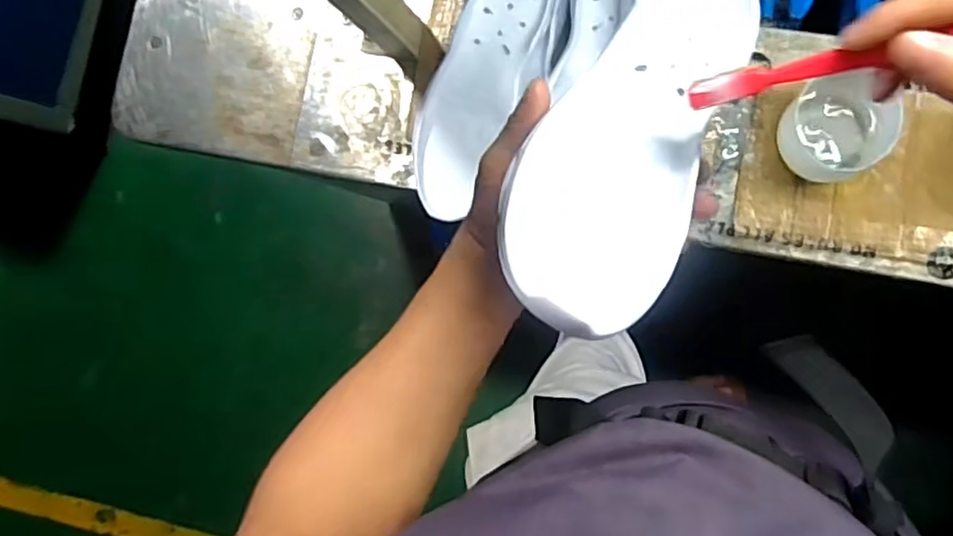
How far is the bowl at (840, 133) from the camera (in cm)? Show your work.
Edge pixels: (776, 130), (902, 129)
Physical size: about 12.2 cm
Apparent size = sqrt((902 - 776)^2 + (130 - 129)^2) = 126 px
Focal length: about 650 px
Depth = focal length * physical size / apparent size = 650 * 12.2 / 126 = 62.9 cm
